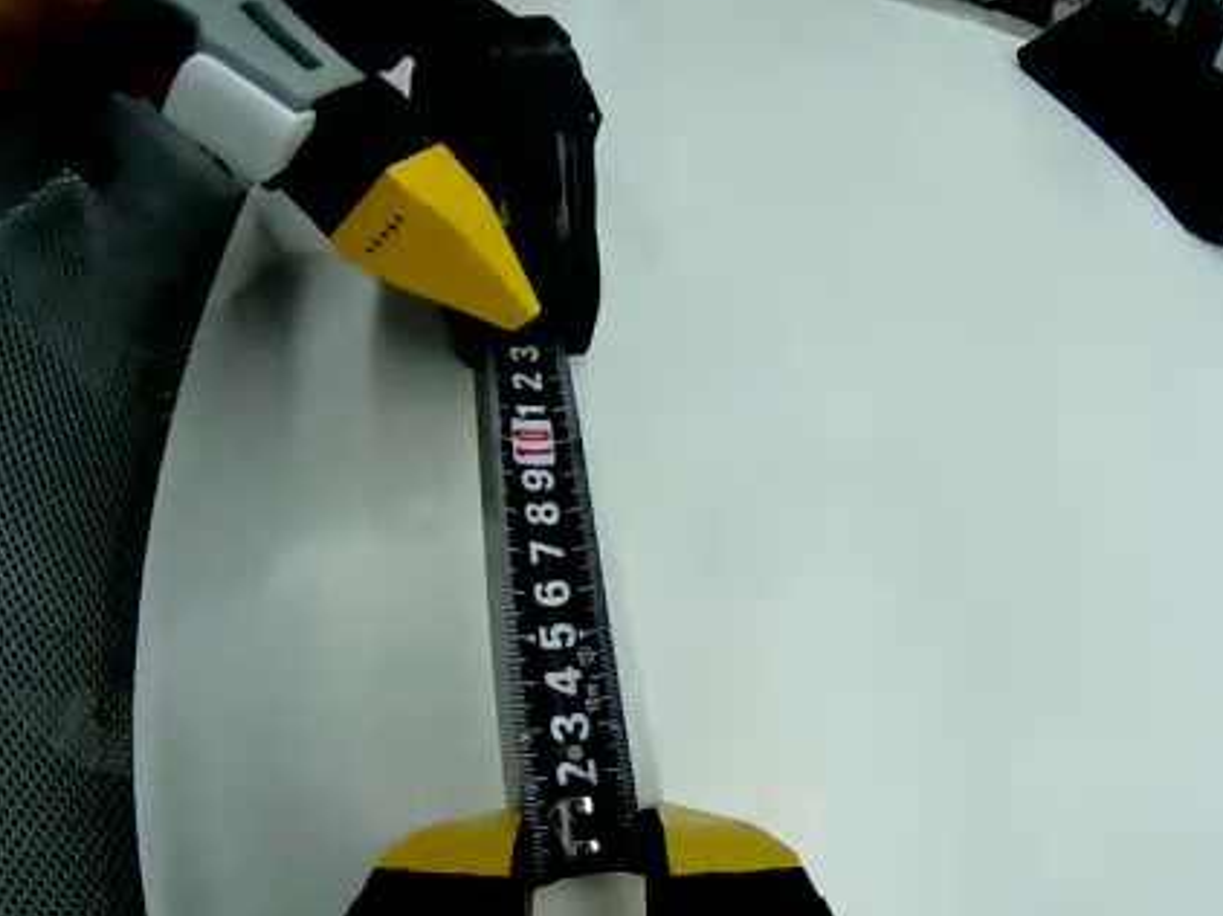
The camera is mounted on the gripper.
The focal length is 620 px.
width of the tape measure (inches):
0.9
